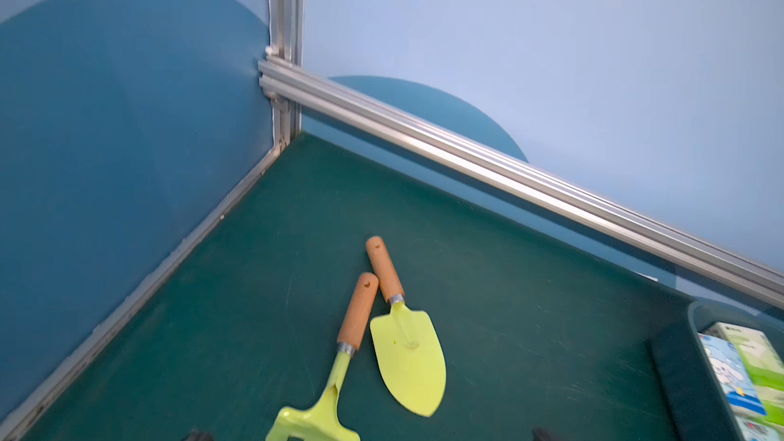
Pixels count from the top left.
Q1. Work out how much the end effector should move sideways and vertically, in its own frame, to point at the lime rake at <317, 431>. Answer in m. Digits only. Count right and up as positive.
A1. (-0.045, -0.147)

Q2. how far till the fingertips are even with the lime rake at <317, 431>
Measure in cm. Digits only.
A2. 10.4

